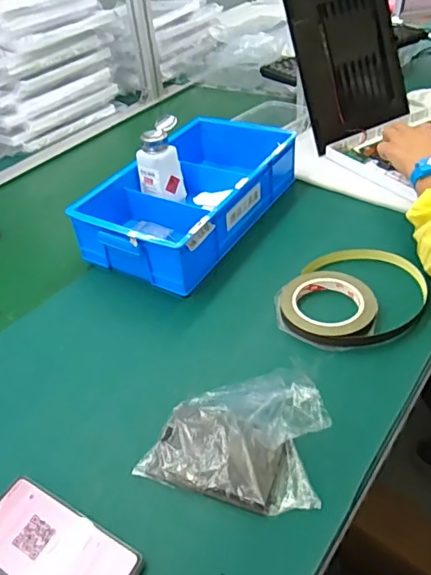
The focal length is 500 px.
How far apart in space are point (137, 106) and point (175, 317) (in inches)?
29.20

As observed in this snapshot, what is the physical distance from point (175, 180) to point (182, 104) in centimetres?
56.0

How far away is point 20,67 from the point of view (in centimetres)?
100.0

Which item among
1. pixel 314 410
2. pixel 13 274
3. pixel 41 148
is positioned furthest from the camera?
pixel 41 148

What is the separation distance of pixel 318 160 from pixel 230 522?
617mm

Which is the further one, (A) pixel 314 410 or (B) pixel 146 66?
(B) pixel 146 66

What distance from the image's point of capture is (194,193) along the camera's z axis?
31.52 inches

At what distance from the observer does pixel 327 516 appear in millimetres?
436

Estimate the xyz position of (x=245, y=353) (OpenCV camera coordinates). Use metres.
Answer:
(0.034, 0.075, 0.588)

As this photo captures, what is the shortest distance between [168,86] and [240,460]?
3.367 feet

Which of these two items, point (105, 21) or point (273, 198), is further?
point (105, 21)

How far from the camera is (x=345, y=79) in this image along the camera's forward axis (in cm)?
87.4

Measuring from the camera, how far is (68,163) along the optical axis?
1054 millimetres

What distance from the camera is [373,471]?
1.539 feet

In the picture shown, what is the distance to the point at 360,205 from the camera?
78.2cm

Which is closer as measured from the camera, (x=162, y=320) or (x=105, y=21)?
(x=162, y=320)

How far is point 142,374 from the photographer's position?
0.570 m

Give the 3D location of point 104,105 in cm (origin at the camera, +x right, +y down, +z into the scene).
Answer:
(-26.1, -42.7, 116.0)

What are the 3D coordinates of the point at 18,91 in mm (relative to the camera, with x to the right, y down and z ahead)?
(-412, -409, 1022)

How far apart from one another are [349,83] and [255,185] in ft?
0.999

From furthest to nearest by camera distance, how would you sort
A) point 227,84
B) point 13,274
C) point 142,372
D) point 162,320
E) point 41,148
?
point 227,84, point 41,148, point 13,274, point 162,320, point 142,372

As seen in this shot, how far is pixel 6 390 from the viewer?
568 millimetres

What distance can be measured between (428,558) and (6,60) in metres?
1.172
